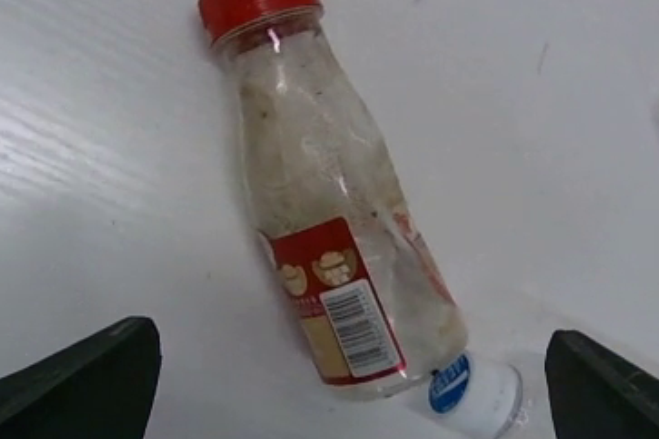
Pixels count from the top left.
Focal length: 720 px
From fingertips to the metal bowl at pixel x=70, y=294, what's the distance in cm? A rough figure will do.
Not in view.
